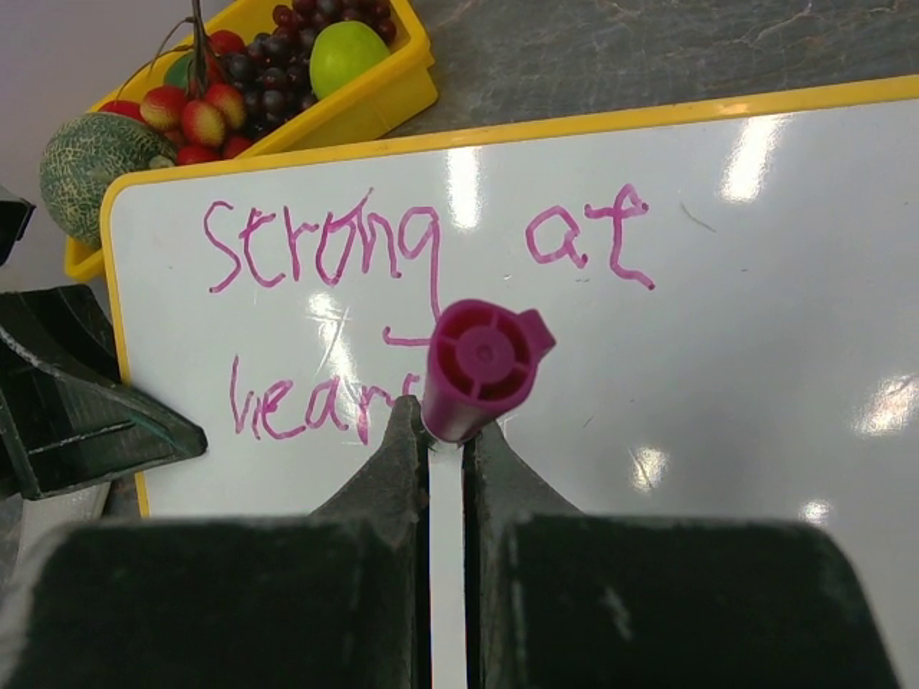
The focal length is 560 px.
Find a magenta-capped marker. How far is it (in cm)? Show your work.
Location: (486, 350)
Edges: (429, 364), (533, 383)
Size in the image = √((533 − 429)² + (383 − 364)²) = 106 px
True size ≈ 1.3 cm
Depth = focal length × true size / size in the image = 560 × 1.3 / 106 = 6.9 cm
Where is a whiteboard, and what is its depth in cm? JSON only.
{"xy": [720, 273], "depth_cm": 16.8}
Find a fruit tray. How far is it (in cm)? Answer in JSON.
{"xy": [391, 92], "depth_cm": 45.0}
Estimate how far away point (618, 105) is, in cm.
40.4
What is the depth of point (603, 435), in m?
0.190
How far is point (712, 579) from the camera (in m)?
0.032
